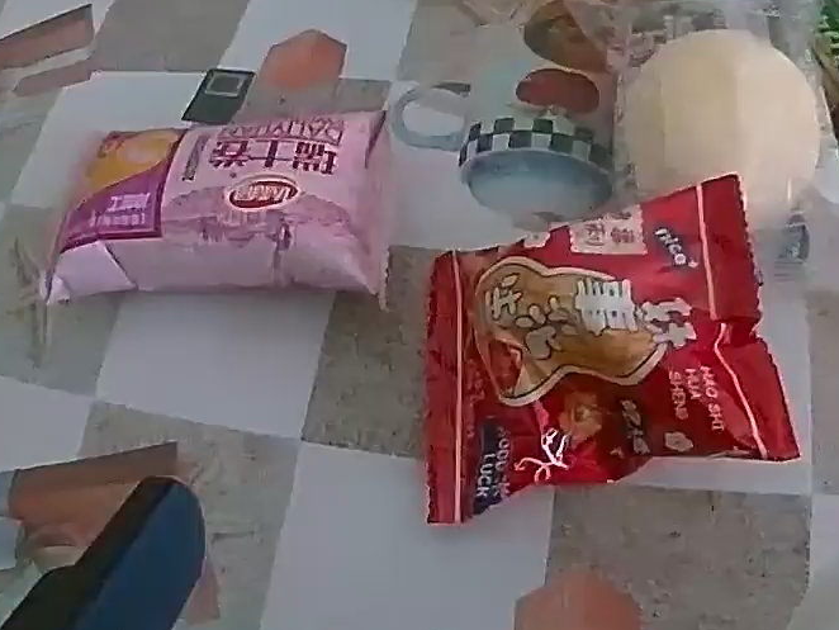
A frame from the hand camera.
Which way would a fan aimed from the pink sachet at (280, 199) at the round bun at (717, 102) push the air, right or left as seen by the camera?
A: left
B: right
Answer:
B
Which edge of the image, left or right, should be trimmed inward to remove the round bun at (717, 102) while keeping the pink sachet at (280, 199)?
A: right
B: left
Answer:
A
If someone blew on the red peanut packet at (591, 349) from the side facing the middle of the photo, which way would it drift in the image, right or left?
A: right
B: left
Answer:
A
